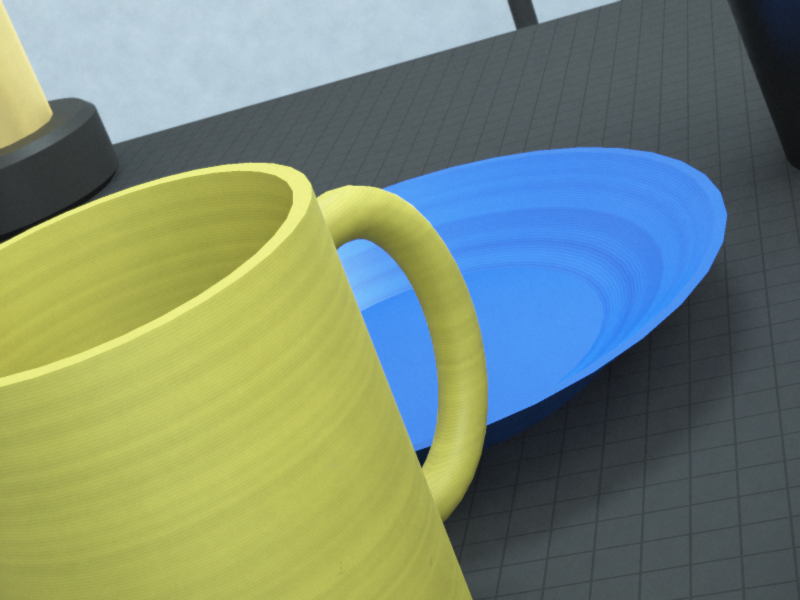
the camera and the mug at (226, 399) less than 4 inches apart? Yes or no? No.
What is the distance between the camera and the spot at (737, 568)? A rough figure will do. The spot at (737, 568) sits about 11 inches away.
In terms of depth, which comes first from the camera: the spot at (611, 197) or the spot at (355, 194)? The spot at (355, 194).
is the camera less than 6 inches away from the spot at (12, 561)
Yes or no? No.
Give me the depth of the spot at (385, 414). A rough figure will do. About 9 inches.
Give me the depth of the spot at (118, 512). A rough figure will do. 8 inches from the camera.
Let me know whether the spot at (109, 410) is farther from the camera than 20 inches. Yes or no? No.
